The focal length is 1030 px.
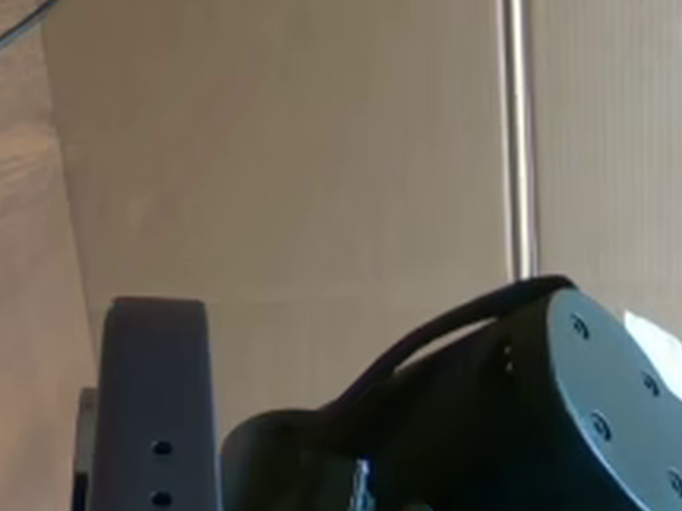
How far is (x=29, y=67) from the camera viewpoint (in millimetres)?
913

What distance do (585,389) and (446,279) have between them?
2.592ft

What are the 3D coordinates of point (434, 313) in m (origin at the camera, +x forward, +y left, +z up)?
(1.029, -0.082, -0.056)

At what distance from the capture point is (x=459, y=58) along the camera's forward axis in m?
0.95

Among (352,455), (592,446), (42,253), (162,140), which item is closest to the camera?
(592,446)

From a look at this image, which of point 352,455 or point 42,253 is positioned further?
point 42,253

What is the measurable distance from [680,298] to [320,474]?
0.84 m

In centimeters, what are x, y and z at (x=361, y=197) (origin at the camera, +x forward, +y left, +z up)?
(99.5, -1.5, 5.5)

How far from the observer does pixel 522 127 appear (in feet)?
3.19

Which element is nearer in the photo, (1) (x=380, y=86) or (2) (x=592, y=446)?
(2) (x=592, y=446)

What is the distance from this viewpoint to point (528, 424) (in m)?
0.22

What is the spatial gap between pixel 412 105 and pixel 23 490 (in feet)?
1.59

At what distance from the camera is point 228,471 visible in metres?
0.27

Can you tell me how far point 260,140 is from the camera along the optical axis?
97.9 cm

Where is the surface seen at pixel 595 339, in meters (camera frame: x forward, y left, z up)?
(0.247, -0.054, -0.019)

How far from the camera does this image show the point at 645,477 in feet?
0.77

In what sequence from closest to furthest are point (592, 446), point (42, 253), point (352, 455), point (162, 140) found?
1. point (592, 446)
2. point (352, 455)
3. point (42, 253)
4. point (162, 140)

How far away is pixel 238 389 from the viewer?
1.06 meters

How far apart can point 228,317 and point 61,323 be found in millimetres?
172

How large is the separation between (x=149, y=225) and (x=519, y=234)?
1.135ft

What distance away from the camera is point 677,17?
3.089ft

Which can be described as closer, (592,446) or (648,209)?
(592,446)

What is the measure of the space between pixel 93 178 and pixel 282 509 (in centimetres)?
79.6
